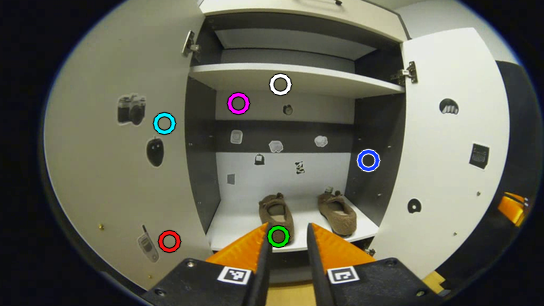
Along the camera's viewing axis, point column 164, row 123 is 7.6 inches out.
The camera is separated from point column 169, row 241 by 6.7 inches.
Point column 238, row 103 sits 21.0 inches from the camera.
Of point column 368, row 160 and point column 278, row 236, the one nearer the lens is point column 278, row 236.
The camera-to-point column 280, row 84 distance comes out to 15.9 inches.
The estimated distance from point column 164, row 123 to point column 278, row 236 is 13.6 inches.
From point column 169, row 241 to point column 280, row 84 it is 17.3 inches.
